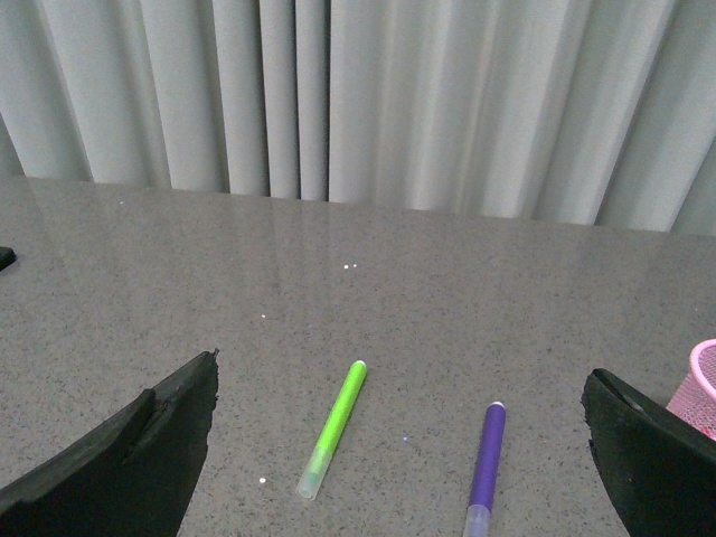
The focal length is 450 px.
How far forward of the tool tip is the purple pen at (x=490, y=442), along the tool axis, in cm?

Something like 15.7 centimetres.

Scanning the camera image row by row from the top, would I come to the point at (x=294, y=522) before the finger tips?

No.

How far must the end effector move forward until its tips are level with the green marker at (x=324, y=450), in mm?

Estimated 148 millimetres.

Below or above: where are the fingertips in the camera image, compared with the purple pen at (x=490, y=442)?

In the camera image, the fingertips are above the purple pen at (x=490, y=442).

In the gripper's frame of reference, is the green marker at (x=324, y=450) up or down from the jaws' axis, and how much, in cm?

The gripper should go 21.4 centimetres down.

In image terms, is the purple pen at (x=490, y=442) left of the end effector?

No

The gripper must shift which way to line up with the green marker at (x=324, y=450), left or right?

The green marker at (x=324, y=450)? left.

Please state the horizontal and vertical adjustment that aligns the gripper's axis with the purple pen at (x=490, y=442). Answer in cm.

Shift 9.5 centimetres right and 21.6 centimetres down.

